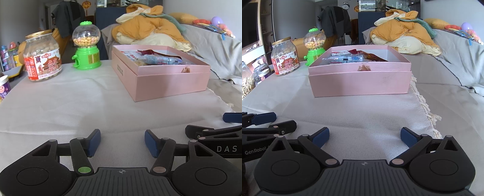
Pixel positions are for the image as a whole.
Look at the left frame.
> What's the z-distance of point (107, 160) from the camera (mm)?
129 mm
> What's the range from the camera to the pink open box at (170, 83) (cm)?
22.5 cm
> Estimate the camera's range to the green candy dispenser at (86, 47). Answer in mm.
344 mm
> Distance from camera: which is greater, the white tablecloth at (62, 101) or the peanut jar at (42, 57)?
the peanut jar
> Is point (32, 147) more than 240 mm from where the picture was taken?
no
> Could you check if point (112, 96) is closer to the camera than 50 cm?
yes
